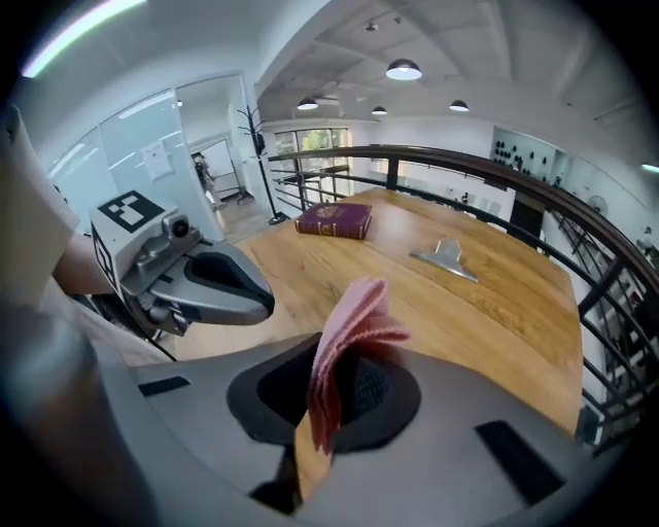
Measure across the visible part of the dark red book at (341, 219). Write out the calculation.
Actual span ~ 22.4 cm
Endpoints: (300, 215), (370, 223)
Span in the image = sqrt((370 - 300)**2 + (223 - 215)**2) = 70 px
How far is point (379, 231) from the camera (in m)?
0.471
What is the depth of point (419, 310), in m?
0.260
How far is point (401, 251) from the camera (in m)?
0.388
